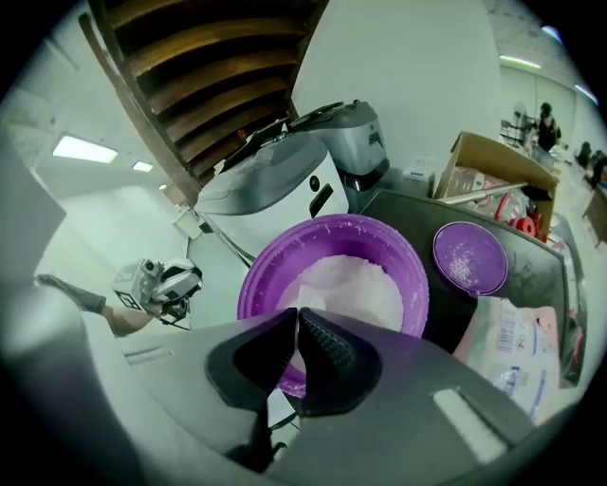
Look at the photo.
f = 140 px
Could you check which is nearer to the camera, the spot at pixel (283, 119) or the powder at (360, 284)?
The powder at (360, 284)

